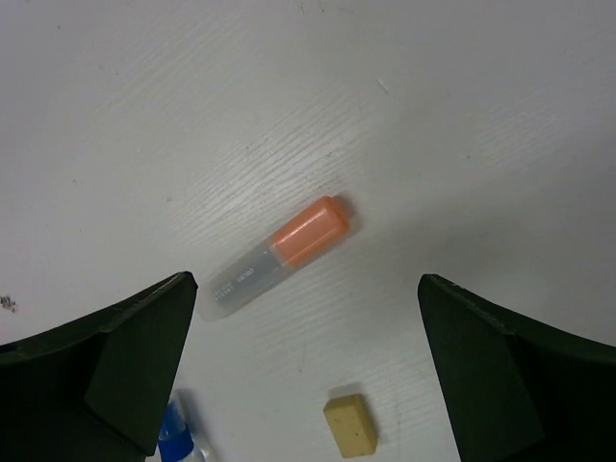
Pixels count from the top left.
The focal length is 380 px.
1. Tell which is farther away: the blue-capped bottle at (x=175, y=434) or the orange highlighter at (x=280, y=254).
the blue-capped bottle
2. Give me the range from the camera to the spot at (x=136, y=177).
26.0 centimetres
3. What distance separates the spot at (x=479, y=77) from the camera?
18.3 centimetres
